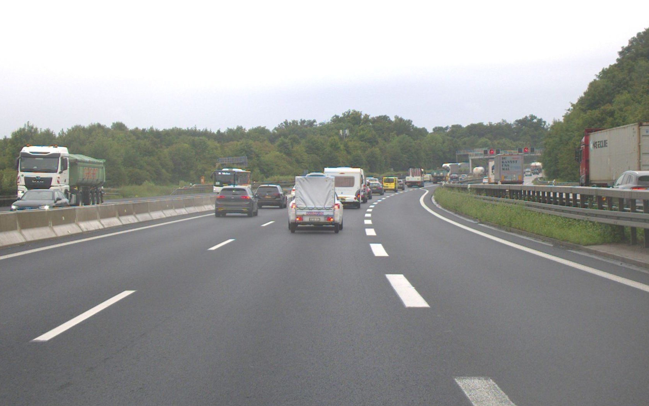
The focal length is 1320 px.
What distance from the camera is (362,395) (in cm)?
962

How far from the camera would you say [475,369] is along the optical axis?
432 inches

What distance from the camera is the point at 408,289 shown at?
63.3 ft

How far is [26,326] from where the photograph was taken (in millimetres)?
14190

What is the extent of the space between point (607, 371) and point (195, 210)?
5333cm

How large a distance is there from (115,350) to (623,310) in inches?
272

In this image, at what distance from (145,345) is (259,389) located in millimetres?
2795

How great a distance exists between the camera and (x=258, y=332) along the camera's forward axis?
13660mm

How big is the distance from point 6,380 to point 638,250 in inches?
812

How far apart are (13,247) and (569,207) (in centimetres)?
1693

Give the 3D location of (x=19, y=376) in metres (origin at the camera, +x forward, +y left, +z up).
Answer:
(10.55, 2.44, -1.37)

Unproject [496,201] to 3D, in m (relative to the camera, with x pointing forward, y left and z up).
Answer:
(61.68, -8.02, 0.08)

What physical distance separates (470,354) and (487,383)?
1820 mm

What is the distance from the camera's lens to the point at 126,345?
492 inches

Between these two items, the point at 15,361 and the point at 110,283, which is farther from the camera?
the point at 110,283

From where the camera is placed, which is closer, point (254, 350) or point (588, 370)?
point (588, 370)

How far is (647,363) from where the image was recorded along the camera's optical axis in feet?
37.2

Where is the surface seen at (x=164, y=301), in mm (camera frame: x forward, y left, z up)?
(17199, 2084, -1274)

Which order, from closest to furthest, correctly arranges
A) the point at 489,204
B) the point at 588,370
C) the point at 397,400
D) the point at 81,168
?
the point at 397,400, the point at 588,370, the point at 489,204, the point at 81,168

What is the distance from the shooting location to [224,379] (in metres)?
10.4

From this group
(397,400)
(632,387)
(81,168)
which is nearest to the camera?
(397,400)

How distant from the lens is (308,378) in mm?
10455
